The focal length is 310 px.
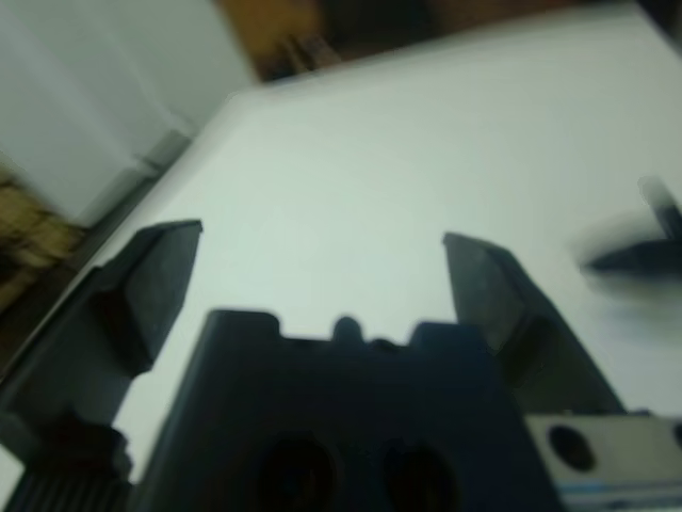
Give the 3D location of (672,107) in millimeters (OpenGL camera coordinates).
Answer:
(375, 161, -316)

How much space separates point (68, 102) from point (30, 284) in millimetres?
1206

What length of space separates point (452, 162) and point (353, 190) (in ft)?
0.395

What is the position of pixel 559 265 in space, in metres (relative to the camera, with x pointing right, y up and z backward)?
(0.190, -0.006, -0.250)

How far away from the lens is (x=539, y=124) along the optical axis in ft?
1.191

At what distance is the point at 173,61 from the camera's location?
221.0 centimetres

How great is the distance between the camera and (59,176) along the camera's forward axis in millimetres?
2092

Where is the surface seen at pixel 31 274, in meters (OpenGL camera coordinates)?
(-1.737, -0.102, -1.854)

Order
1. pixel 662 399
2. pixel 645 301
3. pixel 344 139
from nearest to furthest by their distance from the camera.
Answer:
pixel 662 399 < pixel 645 301 < pixel 344 139

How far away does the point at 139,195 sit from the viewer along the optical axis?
2.373m

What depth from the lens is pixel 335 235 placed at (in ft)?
1.180

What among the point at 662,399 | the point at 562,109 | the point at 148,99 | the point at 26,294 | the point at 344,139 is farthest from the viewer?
the point at 148,99

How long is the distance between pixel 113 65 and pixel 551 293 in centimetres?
295.8

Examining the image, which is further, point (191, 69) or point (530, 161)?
point (191, 69)

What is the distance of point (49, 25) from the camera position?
1.898m

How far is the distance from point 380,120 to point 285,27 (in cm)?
162.9

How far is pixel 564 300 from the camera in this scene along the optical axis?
0.765 ft

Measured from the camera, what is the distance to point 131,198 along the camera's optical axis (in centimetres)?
234.9

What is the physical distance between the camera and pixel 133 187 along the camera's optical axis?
2468 mm

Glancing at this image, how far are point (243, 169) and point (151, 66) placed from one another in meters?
2.438

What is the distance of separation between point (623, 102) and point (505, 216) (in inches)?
8.69

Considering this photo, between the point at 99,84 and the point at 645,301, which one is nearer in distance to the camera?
the point at 645,301

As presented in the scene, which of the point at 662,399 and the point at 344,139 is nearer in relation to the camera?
the point at 662,399
